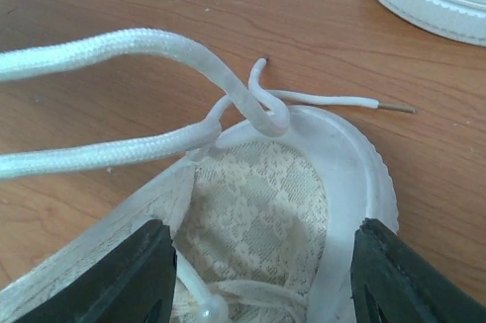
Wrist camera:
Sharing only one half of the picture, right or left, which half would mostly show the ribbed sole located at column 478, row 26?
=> Right.
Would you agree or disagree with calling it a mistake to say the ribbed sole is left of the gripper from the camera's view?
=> Agree.
